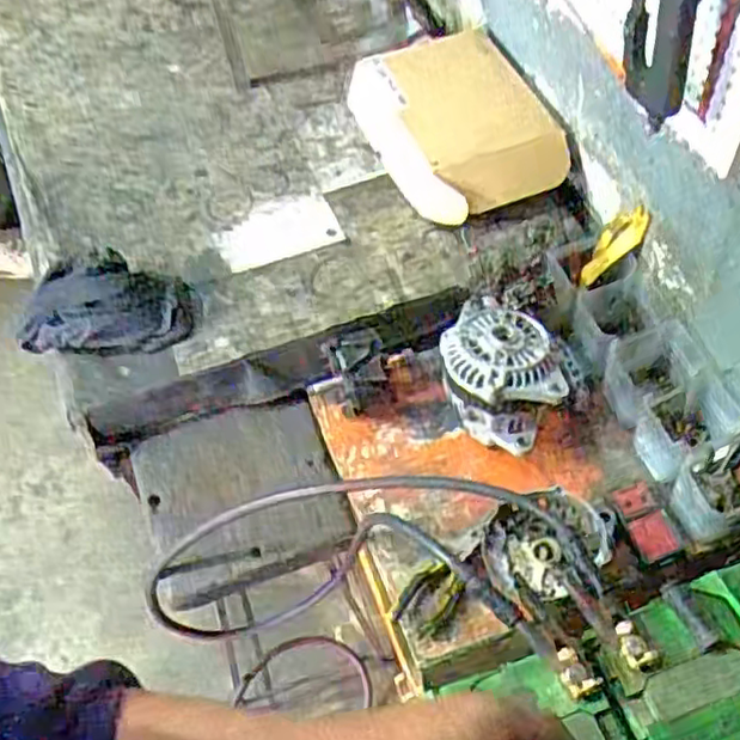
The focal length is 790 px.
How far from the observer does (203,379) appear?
105.1 centimetres

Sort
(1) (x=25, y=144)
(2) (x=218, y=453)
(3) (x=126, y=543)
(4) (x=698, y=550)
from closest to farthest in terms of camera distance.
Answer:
1. (4) (x=698, y=550)
2. (2) (x=218, y=453)
3. (1) (x=25, y=144)
4. (3) (x=126, y=543)

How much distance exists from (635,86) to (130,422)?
0.719m

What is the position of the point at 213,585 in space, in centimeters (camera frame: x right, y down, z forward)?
(-18.5, 25.8, 94.4)

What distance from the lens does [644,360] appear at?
1010 millimetres

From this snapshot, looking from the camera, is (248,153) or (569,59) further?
(248,153)

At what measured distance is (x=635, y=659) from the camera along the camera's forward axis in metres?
0.698

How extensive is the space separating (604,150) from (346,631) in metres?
0.864

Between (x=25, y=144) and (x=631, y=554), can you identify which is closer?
(x=631, y=554)

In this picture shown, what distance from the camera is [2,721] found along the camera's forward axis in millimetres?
363

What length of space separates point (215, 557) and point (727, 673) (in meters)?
0.579

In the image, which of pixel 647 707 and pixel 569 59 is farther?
pixel 569 59

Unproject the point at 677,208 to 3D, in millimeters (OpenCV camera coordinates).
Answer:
(369, -191, 950)

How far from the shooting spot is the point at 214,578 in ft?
3.093

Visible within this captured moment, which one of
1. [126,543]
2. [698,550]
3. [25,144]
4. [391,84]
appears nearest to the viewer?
[698,550]

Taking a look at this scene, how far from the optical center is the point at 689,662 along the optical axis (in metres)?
0.707

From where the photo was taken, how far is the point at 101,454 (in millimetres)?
1028

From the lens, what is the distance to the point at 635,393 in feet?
3.269

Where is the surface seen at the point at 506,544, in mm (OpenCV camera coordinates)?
(158, 203, 892)

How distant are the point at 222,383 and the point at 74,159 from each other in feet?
1.531

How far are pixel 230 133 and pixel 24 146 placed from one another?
0.311 meters

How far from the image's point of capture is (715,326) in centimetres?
94.6

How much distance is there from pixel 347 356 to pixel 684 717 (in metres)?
0.565
